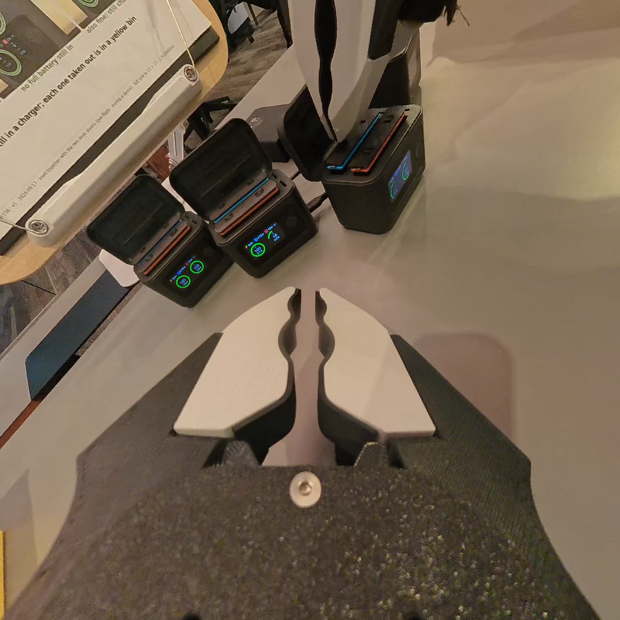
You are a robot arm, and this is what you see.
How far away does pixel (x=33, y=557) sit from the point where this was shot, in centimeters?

19.7 centimeters

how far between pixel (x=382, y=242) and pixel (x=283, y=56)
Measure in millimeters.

529 millimeters

